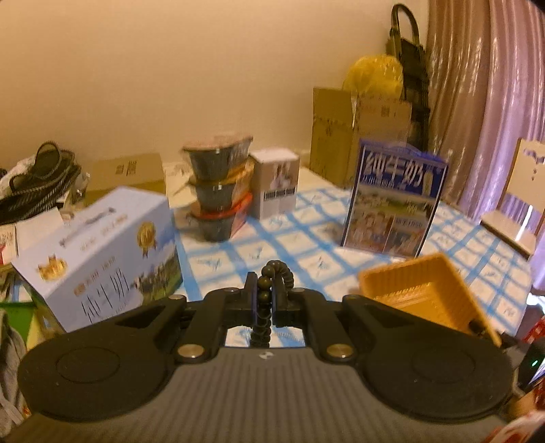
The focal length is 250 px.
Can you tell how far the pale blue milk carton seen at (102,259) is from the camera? Around 28.4cm.
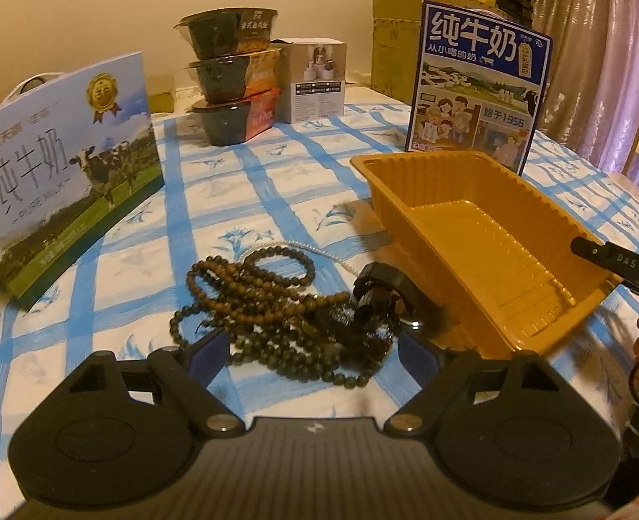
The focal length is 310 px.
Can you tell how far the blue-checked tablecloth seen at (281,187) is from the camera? Around 39.9cm.
